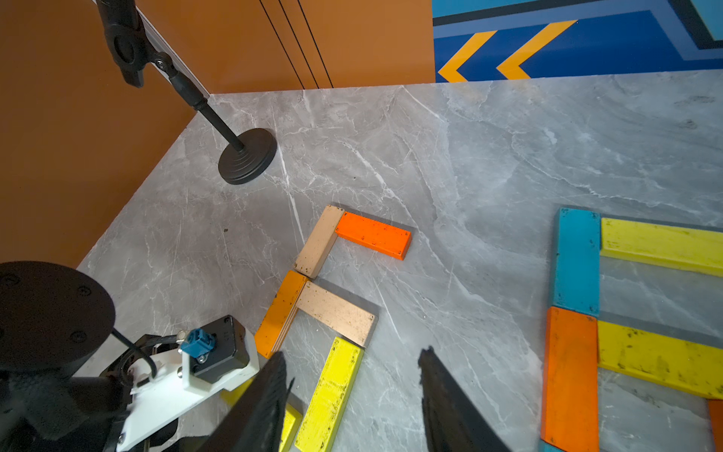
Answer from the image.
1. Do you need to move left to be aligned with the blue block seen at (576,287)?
No
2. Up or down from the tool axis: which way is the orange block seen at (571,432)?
down
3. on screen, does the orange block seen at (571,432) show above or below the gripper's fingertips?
Below
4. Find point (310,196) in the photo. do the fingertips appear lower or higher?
Lower
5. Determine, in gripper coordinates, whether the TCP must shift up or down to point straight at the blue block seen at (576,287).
down
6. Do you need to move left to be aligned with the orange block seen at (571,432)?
No
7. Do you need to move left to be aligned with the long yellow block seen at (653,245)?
No
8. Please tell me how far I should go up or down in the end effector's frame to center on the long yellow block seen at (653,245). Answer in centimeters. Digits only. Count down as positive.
2.0
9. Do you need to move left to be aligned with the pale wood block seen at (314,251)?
Yes
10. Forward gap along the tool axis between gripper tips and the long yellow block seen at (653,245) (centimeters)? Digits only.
11.4
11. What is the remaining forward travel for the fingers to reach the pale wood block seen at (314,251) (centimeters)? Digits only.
19.7
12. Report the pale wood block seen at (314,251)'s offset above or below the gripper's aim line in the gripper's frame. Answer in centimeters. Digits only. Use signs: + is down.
8.1
